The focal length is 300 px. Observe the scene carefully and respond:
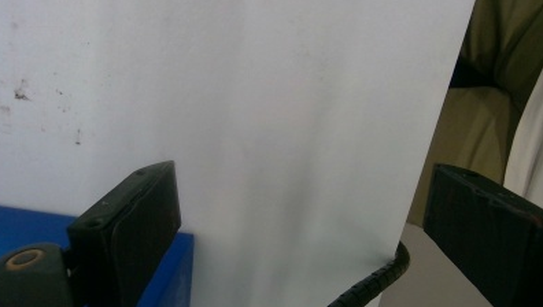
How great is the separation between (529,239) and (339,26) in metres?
0.147

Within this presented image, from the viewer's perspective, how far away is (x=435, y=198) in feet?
0.295

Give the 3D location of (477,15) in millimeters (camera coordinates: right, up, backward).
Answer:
(205, 137, -295)

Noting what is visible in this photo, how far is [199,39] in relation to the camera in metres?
0.175

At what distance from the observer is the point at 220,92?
0.182 m

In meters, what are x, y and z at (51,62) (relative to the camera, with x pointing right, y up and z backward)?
(-0.133, 0.055, -0.179)

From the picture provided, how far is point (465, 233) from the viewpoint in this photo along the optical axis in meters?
0.078

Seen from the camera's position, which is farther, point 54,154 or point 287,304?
point 287,304

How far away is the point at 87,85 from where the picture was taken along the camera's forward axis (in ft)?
0.596

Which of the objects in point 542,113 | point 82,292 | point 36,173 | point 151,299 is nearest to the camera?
point 82,292

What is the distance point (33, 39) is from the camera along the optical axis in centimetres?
17.6

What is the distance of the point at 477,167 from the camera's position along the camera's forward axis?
11.26 inches

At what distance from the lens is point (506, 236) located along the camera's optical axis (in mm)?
66

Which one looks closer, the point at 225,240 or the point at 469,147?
the point at 225,240

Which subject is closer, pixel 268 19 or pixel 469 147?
pixel 268 19

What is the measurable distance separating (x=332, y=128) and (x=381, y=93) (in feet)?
0.119

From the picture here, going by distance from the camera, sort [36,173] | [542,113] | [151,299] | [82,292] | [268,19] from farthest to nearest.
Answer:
[542,113] → [36,173] → [268,19] → [151,299] → [82,292]

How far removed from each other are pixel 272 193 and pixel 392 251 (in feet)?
0.308

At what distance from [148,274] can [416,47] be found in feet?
0.593

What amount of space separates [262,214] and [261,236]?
1.6 centimetres

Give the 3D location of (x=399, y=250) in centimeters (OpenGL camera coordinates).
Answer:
(9.1, -6.9, -21.0)

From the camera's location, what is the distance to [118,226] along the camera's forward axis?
0.063m

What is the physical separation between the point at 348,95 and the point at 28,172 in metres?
0.213
